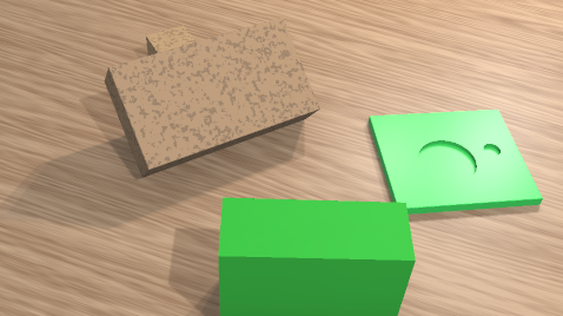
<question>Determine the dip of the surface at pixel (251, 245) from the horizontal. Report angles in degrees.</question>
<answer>0 degrees</answer>
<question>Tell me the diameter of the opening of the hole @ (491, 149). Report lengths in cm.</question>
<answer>1.6 centimeters</answer>
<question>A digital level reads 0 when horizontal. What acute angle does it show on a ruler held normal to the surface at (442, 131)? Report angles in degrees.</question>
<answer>90 degrees</answer>
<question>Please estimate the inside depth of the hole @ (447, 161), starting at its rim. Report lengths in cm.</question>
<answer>0.4 centimeters</answer>
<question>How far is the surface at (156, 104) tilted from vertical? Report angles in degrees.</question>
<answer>55 degrees</answer>
